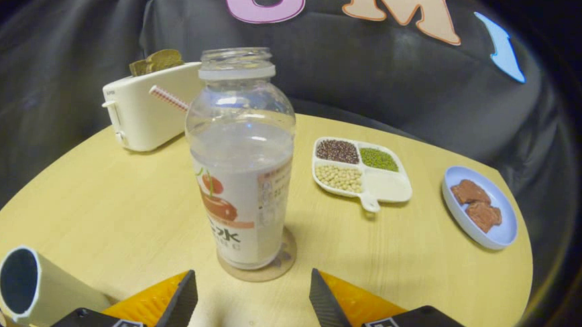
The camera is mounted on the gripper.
1. Give the pixel coordinates of the coaster. It may not be in the frame, in which case answer 'n/a'.
x=280, y=263
2. closer one? point x=204, y=161 / the worktop at x=126, y=210
It may not be in the frame, in which case answer 'n/a'.
point x=204, y=161
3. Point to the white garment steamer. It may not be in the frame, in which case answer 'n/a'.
n/a
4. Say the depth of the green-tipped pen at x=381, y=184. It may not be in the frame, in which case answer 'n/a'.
n/a
5. In this photo, does point x=98, y=66 lie less than 300 mm from the point the shot was taken from? Answer yes or no.
no
